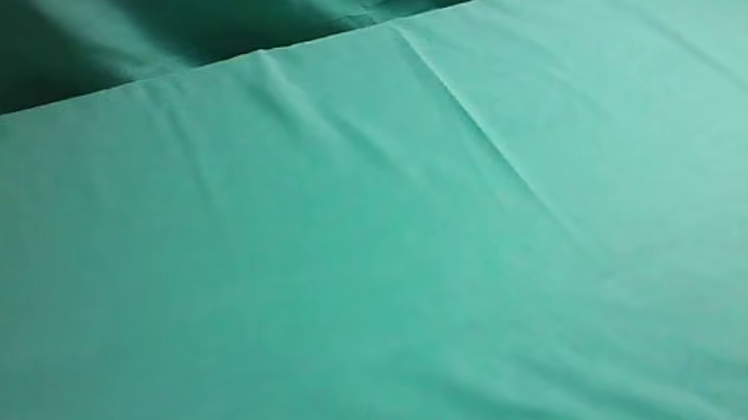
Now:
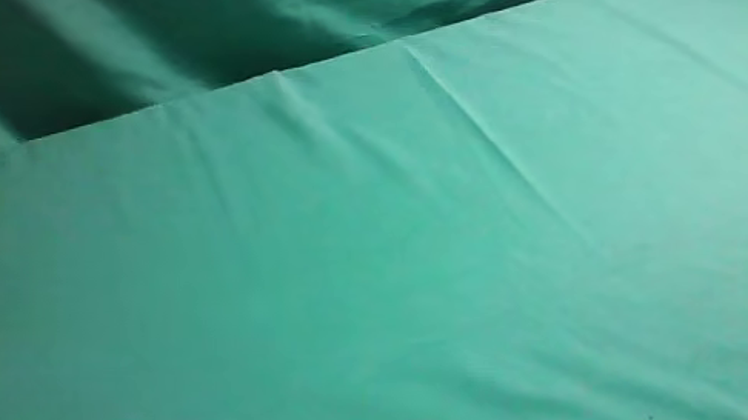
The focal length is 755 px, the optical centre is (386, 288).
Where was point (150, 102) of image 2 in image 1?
[128, 78]
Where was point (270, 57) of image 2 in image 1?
[255, 35]
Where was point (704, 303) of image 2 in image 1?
[696, 311]
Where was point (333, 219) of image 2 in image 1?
[318, 210]
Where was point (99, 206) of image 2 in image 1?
[73, 189]
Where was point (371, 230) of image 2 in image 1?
[357, 223]
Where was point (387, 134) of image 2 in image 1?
[375, 122]
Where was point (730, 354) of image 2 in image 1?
[722, 365]
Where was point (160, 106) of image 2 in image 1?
[139, 83]
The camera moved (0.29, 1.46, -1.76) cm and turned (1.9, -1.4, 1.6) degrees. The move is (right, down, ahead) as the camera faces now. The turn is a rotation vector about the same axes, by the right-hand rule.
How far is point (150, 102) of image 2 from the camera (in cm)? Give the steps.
Match in image 1: (128, 78)
Lens distortion: small
With the camera's turn undone = (128, 78) rotated by (-1.9, 1.4, -1.6) degrees = (145, 113)
Shift in y = 113 − 102 = 11 px
Pixels from centre = 113 − 288 = -175 px
Depth = (focal length × move down − pixels from centre × move ahead) ÷ shift = (755 × 1.46 − (-175) × (-1.76)) ÷ 11 = (1102.3 − 308) ÷ 11 = 794.3 ÷ 11 = 72.2 cm
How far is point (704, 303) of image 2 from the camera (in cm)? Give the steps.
Match in image 1: (696, 311)
Lens distortion: small
With the camera's turn undone = (696, 311) rotated by (-1.9, 1.4, -1.6) degrees = (719, 327)
Shift in y = 327 − 303 = 24 px
Pixels from centre = 327 − 288 = 39 px
Depth = (focal length × move down − pixels from centre × move ahead) ÷ shift = (755 × 1.46 − 39 × (-1.76)) ÷ 24 = (1102.3 − (-68.64)) ÷ 24 = 1170.94 ÷ 24 = 48.8 cm
